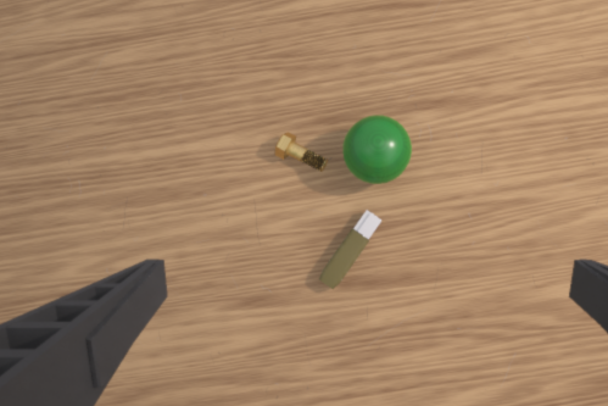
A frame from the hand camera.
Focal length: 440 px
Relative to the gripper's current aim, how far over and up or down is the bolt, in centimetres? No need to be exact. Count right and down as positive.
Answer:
(-3, 0)
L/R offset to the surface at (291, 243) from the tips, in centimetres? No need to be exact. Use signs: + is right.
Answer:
-3
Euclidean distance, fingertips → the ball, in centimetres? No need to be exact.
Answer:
15
